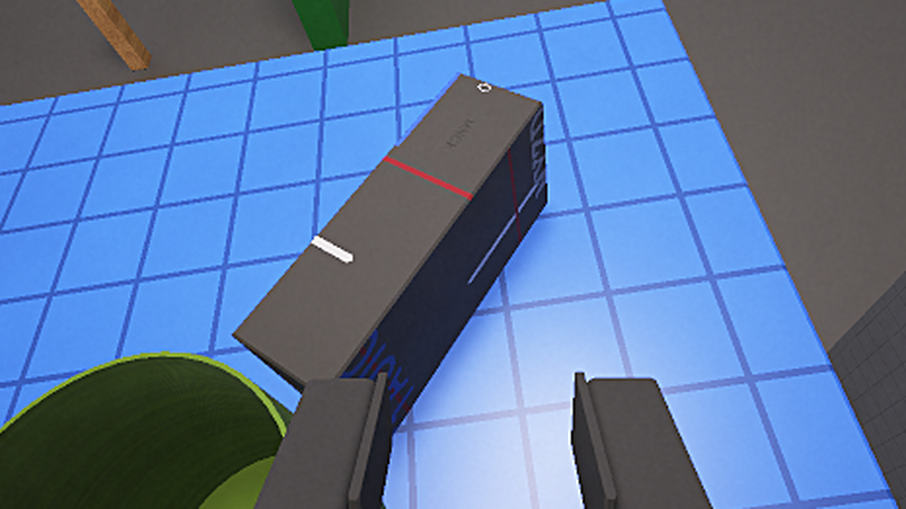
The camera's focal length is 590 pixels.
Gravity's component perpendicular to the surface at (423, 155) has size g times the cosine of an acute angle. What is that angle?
0 degrees
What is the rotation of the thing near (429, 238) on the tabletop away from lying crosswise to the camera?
56 degrees
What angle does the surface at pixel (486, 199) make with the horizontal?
90 degrees
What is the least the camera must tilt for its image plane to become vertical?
58 degrees
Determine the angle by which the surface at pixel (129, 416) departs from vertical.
1 degree
